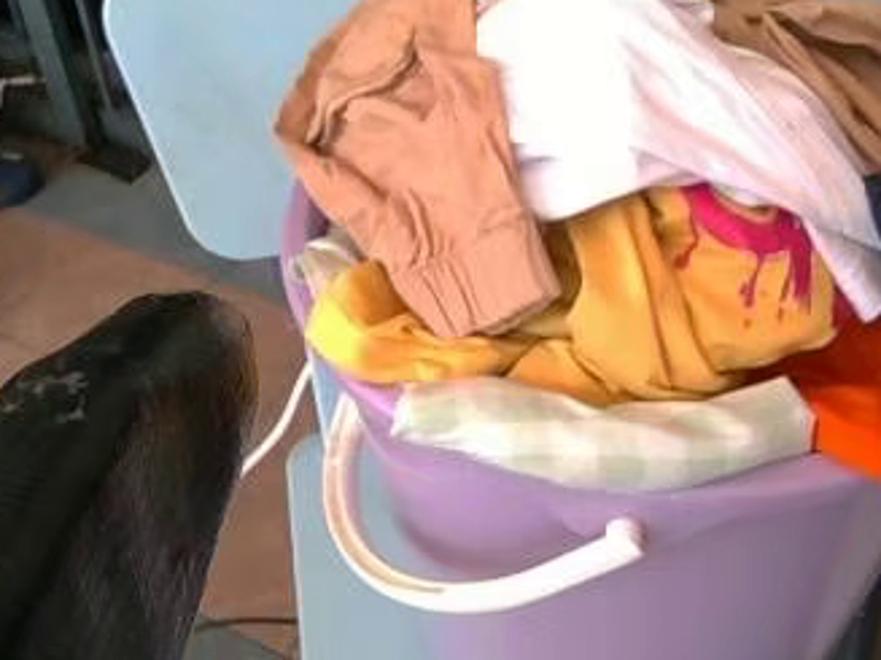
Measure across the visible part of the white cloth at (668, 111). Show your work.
Real size ≈ 14.1 cm
Opposite edges: (480, 52), (858, 171)
Size in pixels = sqrt((858 - 480)^2 + (171 - 52)^2) = 396 px
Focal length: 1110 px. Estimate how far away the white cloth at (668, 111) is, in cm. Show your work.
Depth = focal length * real size / size in pixels = 1110 * 14.1 / 396 = 39.5 cm
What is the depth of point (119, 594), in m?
0.07
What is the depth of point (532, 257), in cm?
36.5
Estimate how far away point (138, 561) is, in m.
0.07
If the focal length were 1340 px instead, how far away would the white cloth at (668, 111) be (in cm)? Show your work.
Depth = focal length * real size / size in pixels = 1340 * 14.1 / 396 = 47.7 cm
